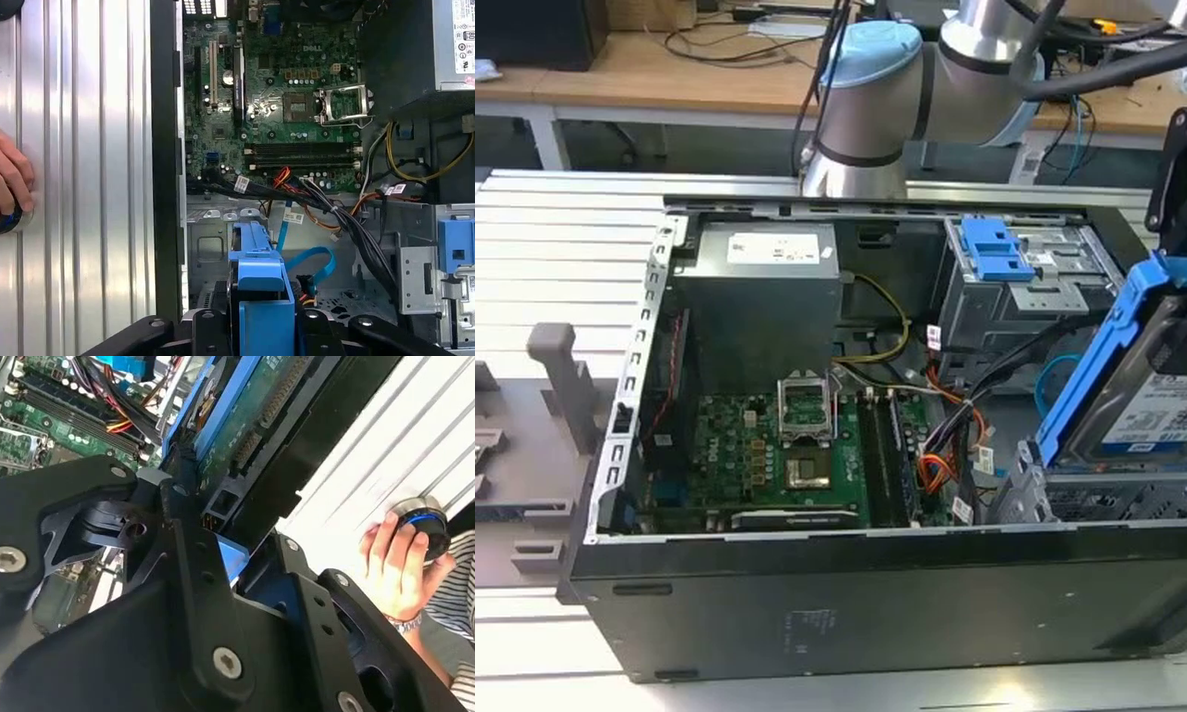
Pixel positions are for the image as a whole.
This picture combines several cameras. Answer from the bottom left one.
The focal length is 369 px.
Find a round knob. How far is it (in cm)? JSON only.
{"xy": [424, 525], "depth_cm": 43.1}
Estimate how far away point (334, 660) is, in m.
0.074
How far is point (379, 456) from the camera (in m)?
0.429
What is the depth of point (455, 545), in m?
0.684
